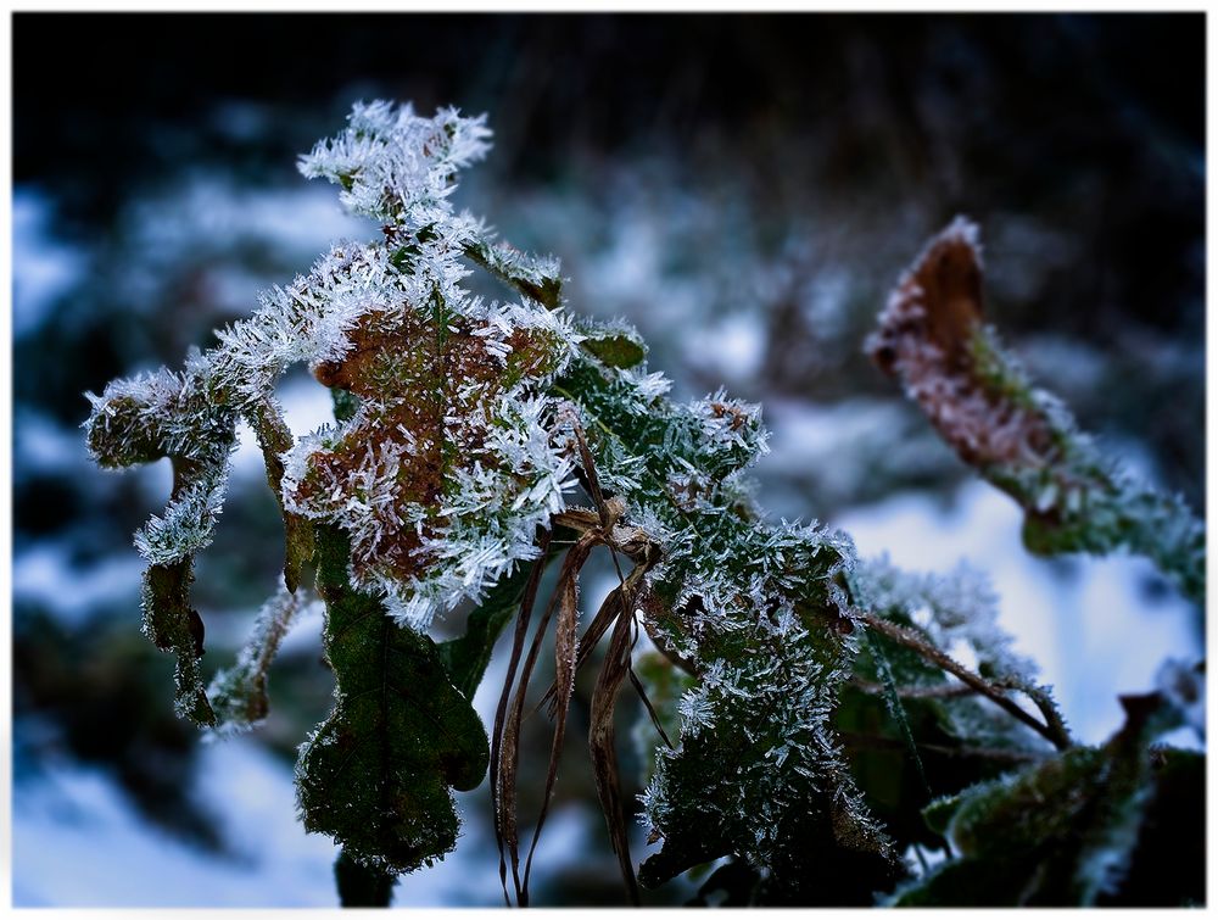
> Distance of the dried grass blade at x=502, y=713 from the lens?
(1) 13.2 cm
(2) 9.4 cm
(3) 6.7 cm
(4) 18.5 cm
4
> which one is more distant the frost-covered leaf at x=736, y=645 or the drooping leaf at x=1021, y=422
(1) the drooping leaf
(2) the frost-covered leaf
1
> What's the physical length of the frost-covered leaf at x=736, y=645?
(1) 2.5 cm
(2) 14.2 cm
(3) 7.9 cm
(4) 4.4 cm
3
